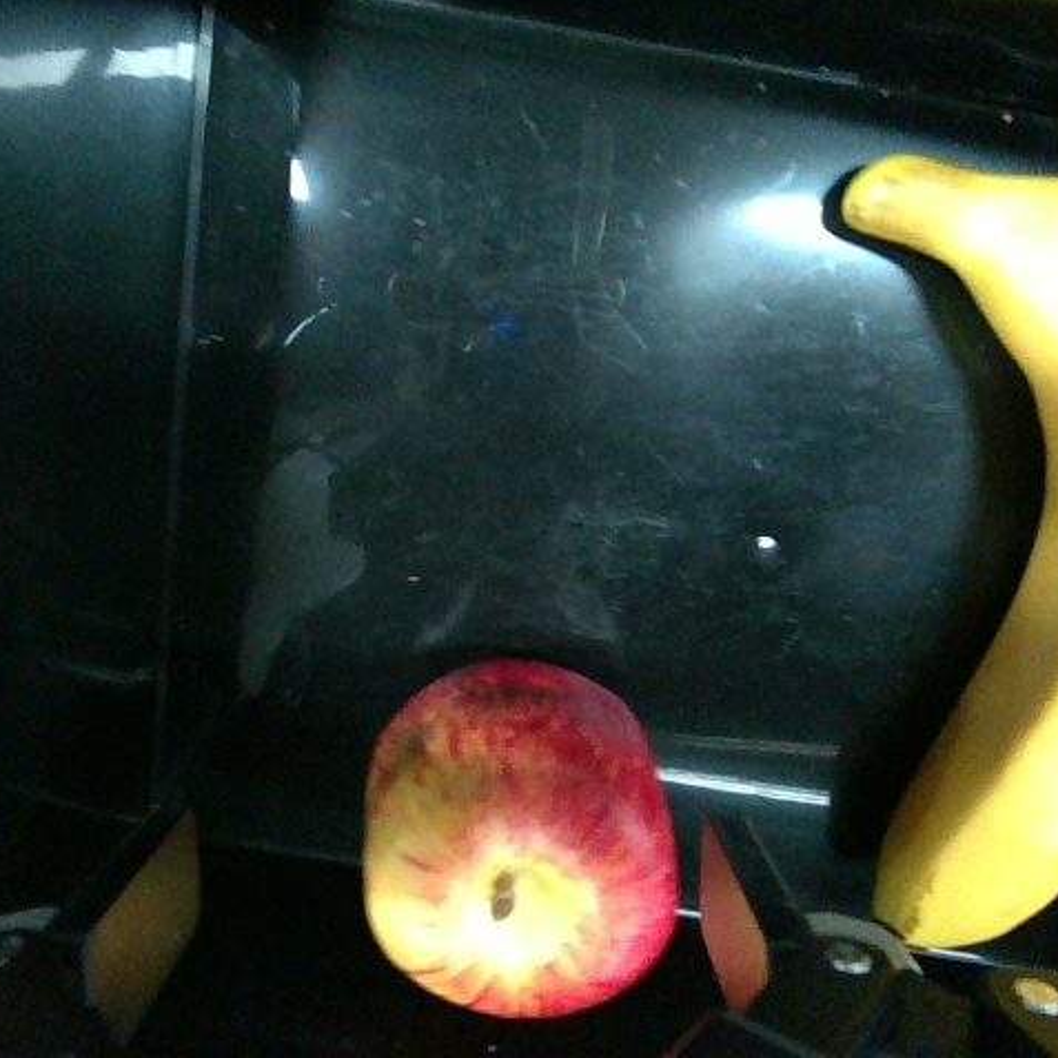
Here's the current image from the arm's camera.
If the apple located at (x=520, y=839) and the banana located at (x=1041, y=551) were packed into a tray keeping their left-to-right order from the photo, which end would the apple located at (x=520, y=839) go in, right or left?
left

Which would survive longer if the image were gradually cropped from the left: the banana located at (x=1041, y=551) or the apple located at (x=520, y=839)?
the banana

